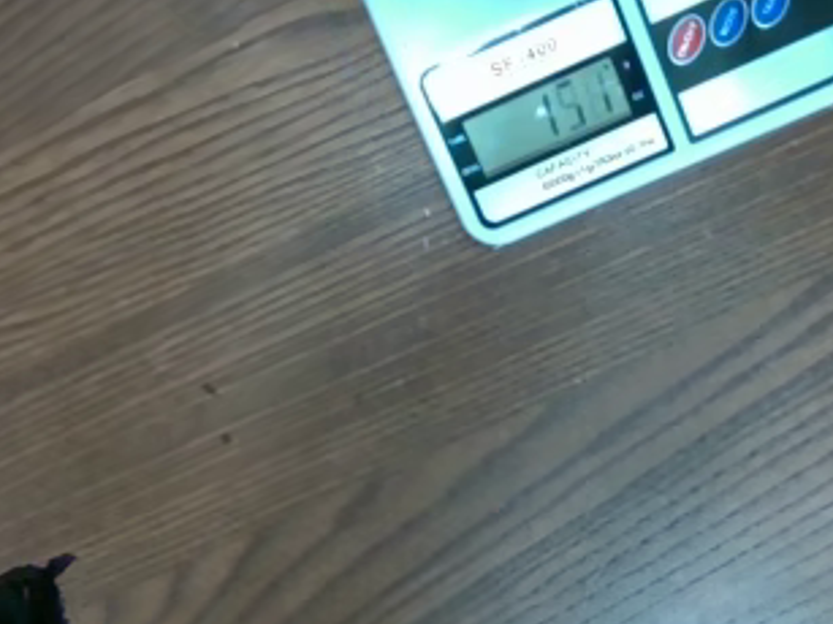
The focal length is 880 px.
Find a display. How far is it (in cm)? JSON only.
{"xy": [573, 104], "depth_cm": 28.8}
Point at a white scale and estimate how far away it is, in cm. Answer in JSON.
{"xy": [617, 31], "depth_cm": 28.2}
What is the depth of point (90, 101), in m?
0.310
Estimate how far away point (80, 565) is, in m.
0.332
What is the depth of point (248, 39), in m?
0.305
